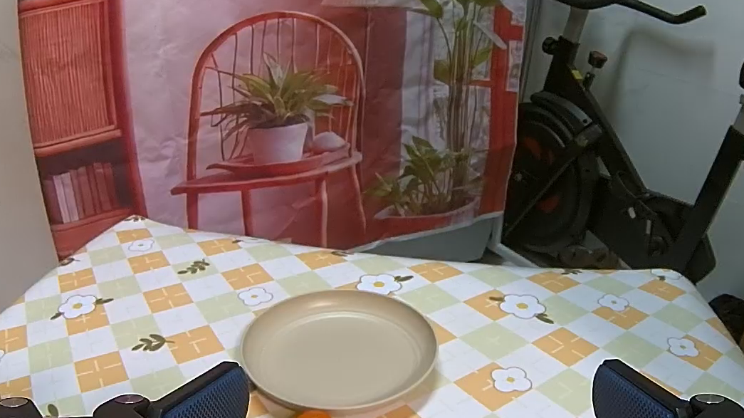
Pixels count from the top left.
The breadth of the beige plate located at (336, 348) is about 194 millimeters.
Taking depth into account, the beige plate located at (336, 348) and the exercise bike located at (577, 188) are 1129 millimeters apart.
Along the camera's viewing axis, the beige plate located at (336, 348) is 537 millimeters out.
Along the camera's viewing axis, the exercise bike located at (577, 188) is 1493 millimeters out.
